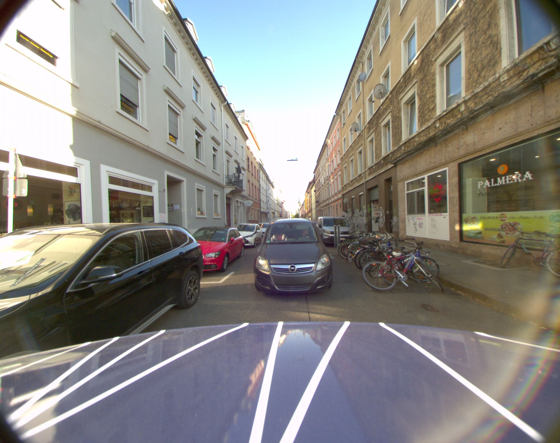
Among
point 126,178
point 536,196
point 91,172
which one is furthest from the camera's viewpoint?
point 536,196

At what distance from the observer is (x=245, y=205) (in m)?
22.8

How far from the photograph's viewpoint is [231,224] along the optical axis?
19.4 metres

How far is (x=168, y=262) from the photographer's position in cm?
323

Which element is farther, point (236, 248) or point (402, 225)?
point (402, 225)

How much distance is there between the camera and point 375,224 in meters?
15.8

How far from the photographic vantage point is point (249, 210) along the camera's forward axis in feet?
80.9

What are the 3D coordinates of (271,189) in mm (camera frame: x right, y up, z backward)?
(-2529, 8893, -51340)

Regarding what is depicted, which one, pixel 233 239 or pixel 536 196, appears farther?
pixel 536 196

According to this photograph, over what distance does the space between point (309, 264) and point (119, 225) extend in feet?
28.8

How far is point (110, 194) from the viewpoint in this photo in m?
6.37

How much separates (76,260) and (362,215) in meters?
18.5

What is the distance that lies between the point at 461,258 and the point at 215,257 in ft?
27.4

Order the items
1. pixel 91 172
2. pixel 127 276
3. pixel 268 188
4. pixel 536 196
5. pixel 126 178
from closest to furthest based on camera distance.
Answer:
pixel 127 276 → pixel 91 172 → pixel 126 178 → pixel 536 196 → pixel 268 188

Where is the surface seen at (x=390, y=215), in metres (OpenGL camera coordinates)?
(7.09, 0.52, -12.75)

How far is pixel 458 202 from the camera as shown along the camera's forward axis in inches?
272

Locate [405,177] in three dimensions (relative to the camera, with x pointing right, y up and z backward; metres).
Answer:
(6.46, 2.38, -10.19)

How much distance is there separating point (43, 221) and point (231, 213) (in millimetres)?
12060

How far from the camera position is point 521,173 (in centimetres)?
794

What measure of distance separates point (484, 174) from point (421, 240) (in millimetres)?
3418

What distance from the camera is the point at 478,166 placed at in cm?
652

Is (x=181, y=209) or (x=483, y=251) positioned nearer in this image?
(x=483, y=251)

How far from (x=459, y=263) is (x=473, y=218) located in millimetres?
1590
